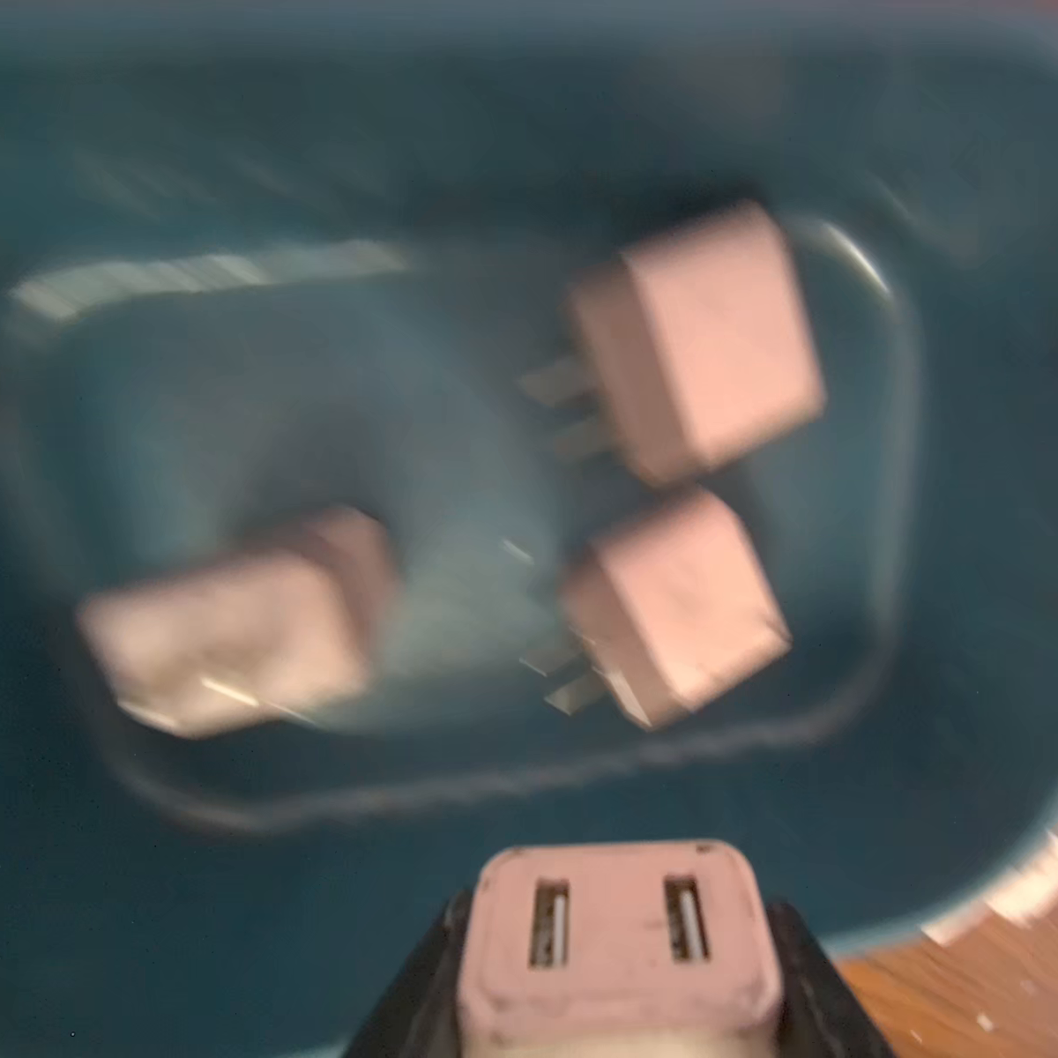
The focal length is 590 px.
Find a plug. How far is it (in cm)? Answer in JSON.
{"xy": [620, 949], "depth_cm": 7.0}
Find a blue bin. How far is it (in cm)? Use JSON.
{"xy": [167, 270], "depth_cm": 12.4}
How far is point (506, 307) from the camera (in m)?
0.141
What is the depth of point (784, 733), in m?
0.192
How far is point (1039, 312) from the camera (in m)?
0.125
